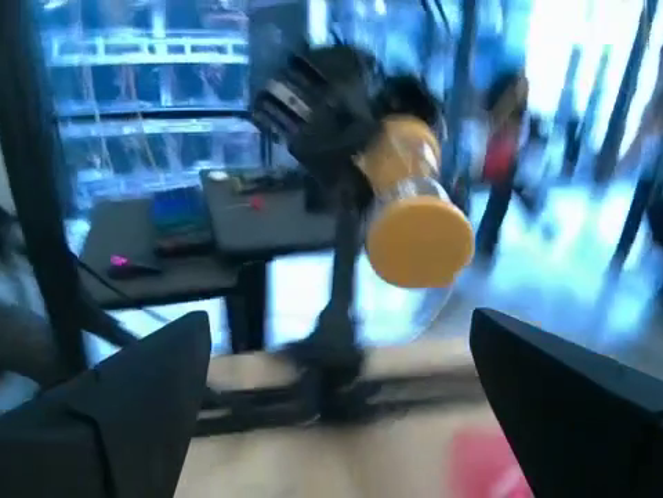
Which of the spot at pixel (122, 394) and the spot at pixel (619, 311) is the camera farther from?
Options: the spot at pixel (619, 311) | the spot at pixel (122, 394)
the spot at pixel (619, 311)
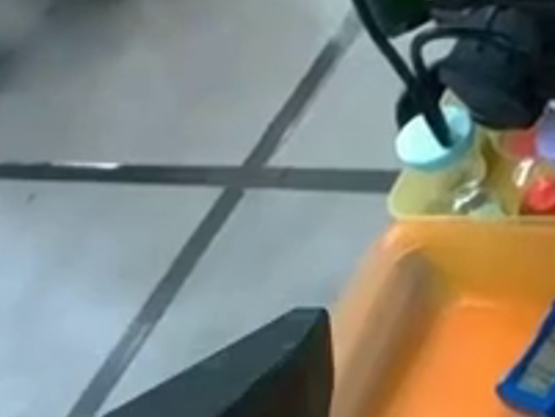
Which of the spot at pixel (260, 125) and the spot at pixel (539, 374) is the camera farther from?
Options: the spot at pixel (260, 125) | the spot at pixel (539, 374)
the spot at pixel (260, 125)
